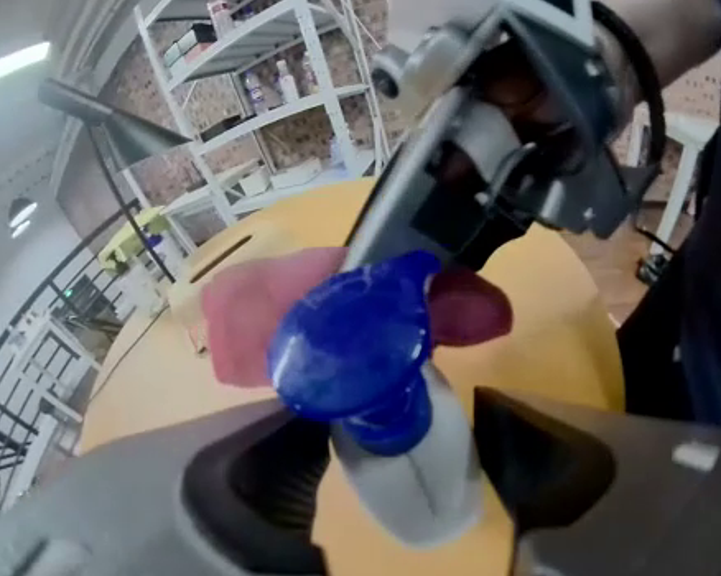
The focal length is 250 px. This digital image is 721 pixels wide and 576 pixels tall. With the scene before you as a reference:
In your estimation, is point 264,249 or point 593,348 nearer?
point 593,348

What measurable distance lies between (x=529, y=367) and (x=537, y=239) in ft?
0.692

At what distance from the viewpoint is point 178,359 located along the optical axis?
381 millimetres

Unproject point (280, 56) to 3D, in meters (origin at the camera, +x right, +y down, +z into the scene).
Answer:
(-0.539, -1.399, 1.149)

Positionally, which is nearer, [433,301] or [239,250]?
[433,301]

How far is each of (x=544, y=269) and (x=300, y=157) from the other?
71.14 inches

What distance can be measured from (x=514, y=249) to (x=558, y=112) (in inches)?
11.36

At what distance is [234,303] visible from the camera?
11.0cm

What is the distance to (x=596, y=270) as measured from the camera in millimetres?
960

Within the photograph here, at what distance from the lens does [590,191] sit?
8.6 centimetres

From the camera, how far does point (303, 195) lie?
74.9 centimetres

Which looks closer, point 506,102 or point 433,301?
point 506,102

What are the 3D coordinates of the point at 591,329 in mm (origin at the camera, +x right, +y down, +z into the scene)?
(241, 50, 196)

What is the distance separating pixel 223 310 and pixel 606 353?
318mm

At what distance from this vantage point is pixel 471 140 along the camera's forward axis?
76 millimetres

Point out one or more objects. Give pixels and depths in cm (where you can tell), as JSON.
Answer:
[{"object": "dispenser", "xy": [409, 469]}, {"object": "cloth", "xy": [252, 318], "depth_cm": 11.0}]

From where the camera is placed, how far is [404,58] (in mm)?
93

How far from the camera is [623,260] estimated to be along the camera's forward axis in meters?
0.915
